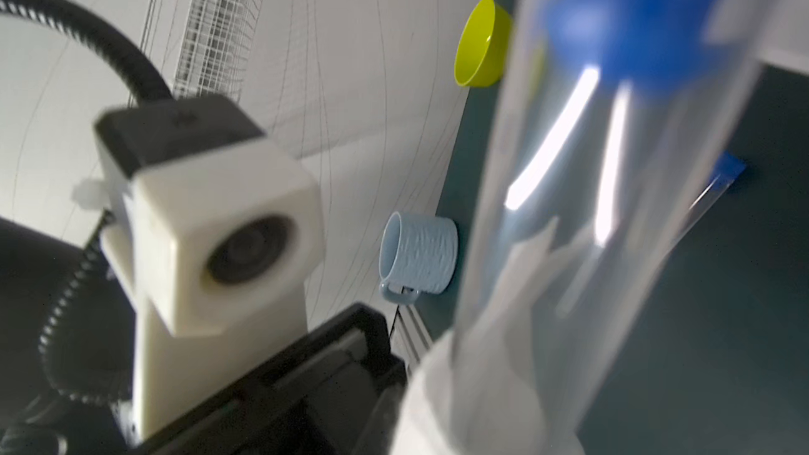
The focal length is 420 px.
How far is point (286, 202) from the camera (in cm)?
8.9
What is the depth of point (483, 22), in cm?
56.2
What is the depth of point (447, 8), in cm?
67.1
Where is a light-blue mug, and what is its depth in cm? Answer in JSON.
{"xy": [417, 252], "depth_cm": 55.6}
